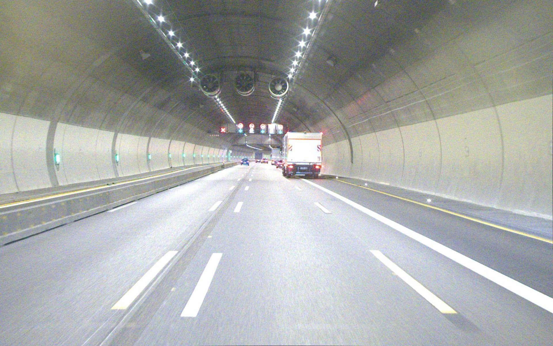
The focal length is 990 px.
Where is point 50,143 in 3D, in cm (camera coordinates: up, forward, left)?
(115, 4383, 994)

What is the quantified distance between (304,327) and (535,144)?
18696 mm

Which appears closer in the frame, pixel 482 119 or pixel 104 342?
pixel 104 342

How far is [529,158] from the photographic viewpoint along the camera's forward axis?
26.8 m

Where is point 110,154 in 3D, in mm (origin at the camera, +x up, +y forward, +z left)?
(927, 60574, 10104)

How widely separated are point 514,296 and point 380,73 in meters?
35.6

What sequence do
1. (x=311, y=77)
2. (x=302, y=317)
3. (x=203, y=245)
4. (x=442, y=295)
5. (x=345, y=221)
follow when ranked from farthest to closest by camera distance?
1. (x=311, y=77)
2. (x=345, y=221)
3. (x=203, y=245)
4. (x=442, y=295)
5. (x=302, y=317)

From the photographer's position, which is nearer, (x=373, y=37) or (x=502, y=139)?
(x=502, y=139)

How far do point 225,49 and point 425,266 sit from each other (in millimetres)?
47708

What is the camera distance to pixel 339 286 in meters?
11.7

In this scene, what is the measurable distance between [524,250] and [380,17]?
65.5 feet

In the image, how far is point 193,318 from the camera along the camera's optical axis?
30.1 feet

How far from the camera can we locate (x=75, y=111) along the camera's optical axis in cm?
4760

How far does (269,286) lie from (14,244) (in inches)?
269

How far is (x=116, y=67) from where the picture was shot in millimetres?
48519

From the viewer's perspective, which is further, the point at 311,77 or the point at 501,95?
the point at 311,77

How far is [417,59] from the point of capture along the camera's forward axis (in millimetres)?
36597

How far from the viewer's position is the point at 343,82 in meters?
60.3

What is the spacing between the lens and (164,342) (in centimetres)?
807

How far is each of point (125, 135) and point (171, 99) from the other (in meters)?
10.7

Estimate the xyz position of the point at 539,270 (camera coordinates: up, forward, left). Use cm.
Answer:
(-137, 1356, -364)

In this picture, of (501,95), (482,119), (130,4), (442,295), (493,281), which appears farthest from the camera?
(130,4)

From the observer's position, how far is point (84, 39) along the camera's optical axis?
38562mm
